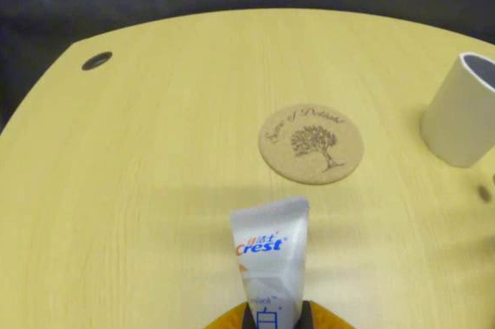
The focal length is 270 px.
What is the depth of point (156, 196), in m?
0.222
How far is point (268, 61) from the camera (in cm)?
32.6
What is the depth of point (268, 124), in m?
0.265
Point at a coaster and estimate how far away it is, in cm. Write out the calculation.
Location: (310, 139)
Edges: (259, 143), (362, 143)
Apparent size = 362 - 259 = 103 px
Real size ≈ 10.1 cm
Distance from the camera = focal length × real size / apparent size = 270 × 10.1 / 103 = 26.5 cm
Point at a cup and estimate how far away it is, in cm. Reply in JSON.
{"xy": [481, 103], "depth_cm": 17.0}
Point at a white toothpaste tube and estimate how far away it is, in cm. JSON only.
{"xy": [280, 296], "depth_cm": 11.6}
